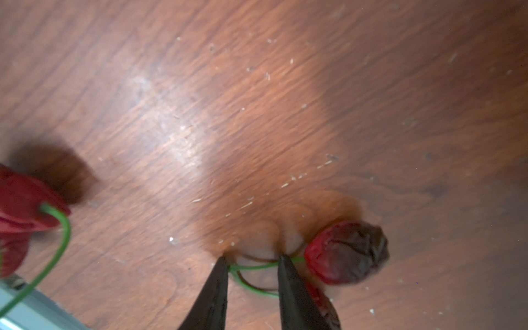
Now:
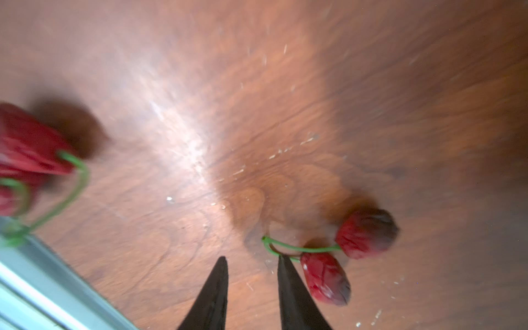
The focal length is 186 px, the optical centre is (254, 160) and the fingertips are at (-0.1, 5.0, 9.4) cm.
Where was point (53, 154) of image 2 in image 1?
[34, 208]
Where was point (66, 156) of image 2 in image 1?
[48, 209]
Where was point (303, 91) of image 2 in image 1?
[316, 108]
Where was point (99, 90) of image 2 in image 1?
[82, 130]
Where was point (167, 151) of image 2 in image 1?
[163, 189]
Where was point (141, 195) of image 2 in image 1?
[140, 237]
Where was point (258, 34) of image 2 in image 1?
[258, 47]
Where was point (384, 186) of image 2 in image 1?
[422, 207]
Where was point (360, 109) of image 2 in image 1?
[388, 122]
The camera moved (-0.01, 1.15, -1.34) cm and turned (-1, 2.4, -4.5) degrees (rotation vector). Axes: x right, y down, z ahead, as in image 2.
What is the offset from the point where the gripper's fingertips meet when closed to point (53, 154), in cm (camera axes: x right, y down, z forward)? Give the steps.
In image 1: (34, 208)
Lens distortion: small
With the camera's turn undone = (34, 208) rotated by (1, -2.4, 4.5) degrees = (12, 188)
Disparity in x = 12 - 53 = -41 px
Pixels from centre = 12 - 254 = -242 px
Depth = (focal length * move right - pixels from centre * move ahead) / disparity = (186 * (-0.01) - (-242) * (-1.34)) / (-41) = (-1.86 - 324.28) / (-41) = -326.14 / (-41) = 8.0 cm
Right of the camera = (x - centre x) * depth / focal length = (53 - 254) * 8.0 / 186 = -8.6 cm
Down from the camera = (y - centre y) * depth / focal length = (154 - 160) * 8.0 / 186 = -0.3 cm
From the fingertips = (right, down, depth) - fingertips = (-8.6, -0.3, 8.0) - (-0.1, 5.0, 9.4) = (-8.5, -5.3, -1.4) cm
Between the fingers? no
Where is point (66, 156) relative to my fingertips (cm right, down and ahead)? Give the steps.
In image 1: (48, 209)
Lens distortion: small
With the camera's turn undone = (48, 209) rotated by (1, -2.4, 4.5) degrees = (27, 191)
Disparity in x = 27 - 66 = -39 px
Pixels from centre = 27 - 254 = -227 px
Depth = (focal length * move right - pixels from centre * move ahead) / disparity = (186 * (-0.01) - (-227) * (-1.34)) / (-39) = (-1.86 - 304.18) / (-39) = -306.04 / (-39) = 7.8 cm
Right of the camera = (x - centre x) * depth / focal length = (66 - 254) * 7.8 / 186 = -7.9 cm
Down from the camera = (y - centre y) * depth / focal length = (156 - 160) * 7.8 / 186 = -0.2 cm
From the fingertips = (right, down, depth) - fingertips = (-7.9, -0.2, 7.8) - (-0.1, 5.0, 9.4) = (-7.8, -5.2, -1.6) cm
Between the fingers? no
